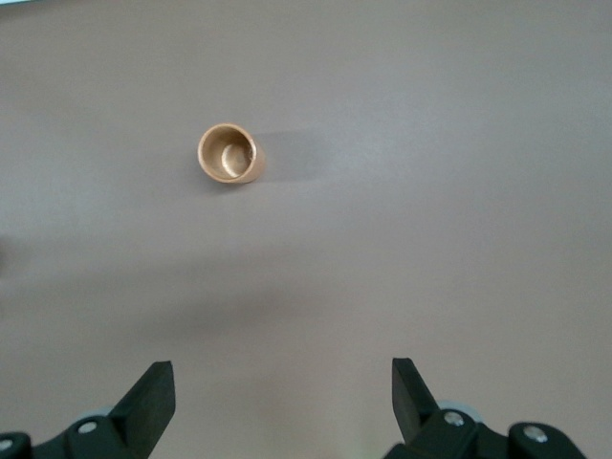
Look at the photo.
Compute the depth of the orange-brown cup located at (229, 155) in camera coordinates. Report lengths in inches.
23.8 inches
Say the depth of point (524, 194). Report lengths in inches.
24.8 inches
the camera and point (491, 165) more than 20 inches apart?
Yep
